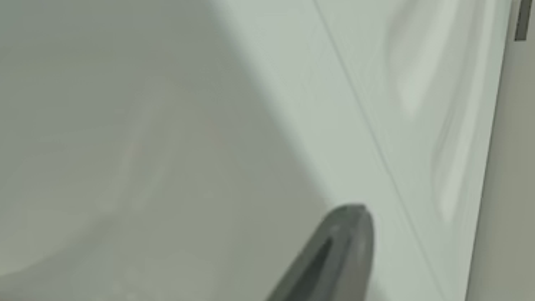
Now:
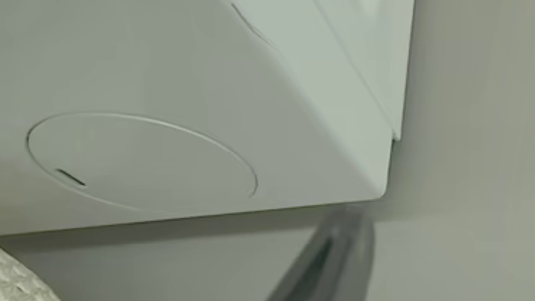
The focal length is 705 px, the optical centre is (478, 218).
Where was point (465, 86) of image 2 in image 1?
[522, 282]
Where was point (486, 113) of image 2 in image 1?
out of view
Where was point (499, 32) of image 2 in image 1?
out of view
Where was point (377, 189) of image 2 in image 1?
out of view
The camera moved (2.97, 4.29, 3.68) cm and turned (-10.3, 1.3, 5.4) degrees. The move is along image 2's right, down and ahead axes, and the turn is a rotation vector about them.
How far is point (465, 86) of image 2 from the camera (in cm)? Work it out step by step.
In image 1: (522, 282)
Lens distortion: small
With the camera's turn undone = (522, 282) rotated by (10.3, -1.3, -5.4) degrees = (506, 151)
Parallax in y = 151 - 86 = 65 px
Pixels from centre = 151 - 218 = -67 px
Depth = (focal length × move down - pixels from centre × move ahead) / parallax = (705 × 4.29 - (-67) × 3.68) / 65 = (3024.45 - (-246.56)) / 65 = 3271.01 / 65 = 50.3 cm
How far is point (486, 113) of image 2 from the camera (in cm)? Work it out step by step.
In image 1: out of view, so can't triangulate
Depth ≈ 47.9 cm
